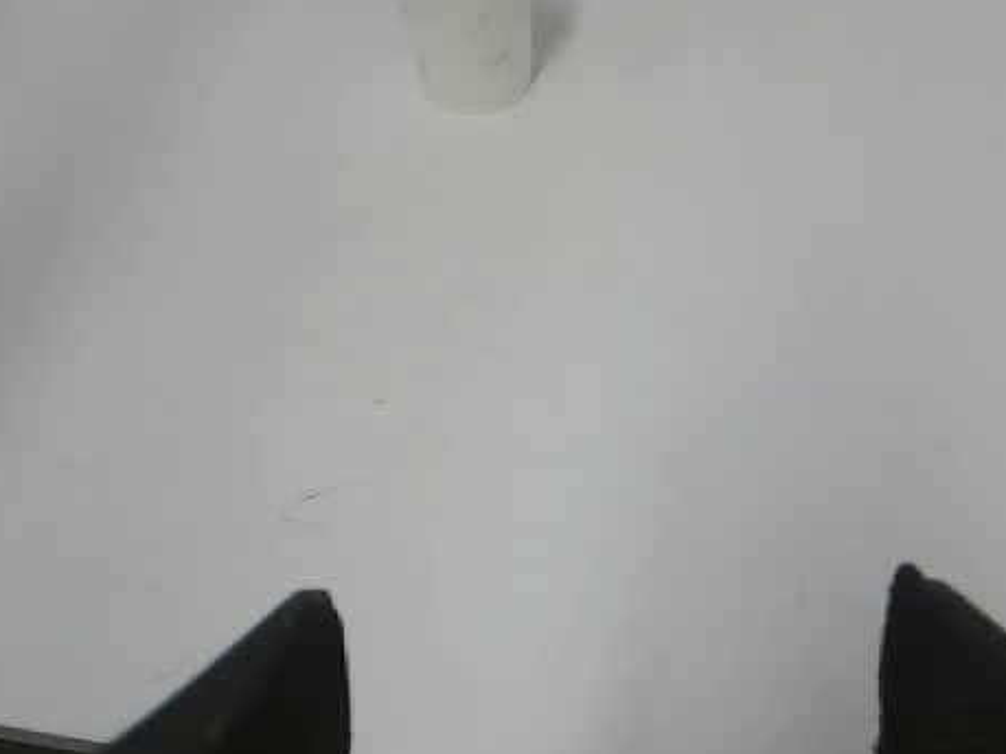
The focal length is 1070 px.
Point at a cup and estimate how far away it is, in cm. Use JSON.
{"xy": [454, 25], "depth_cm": 45.7}
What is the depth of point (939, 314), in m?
0.430
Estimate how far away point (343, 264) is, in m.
0.448
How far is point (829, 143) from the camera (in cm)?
48.8
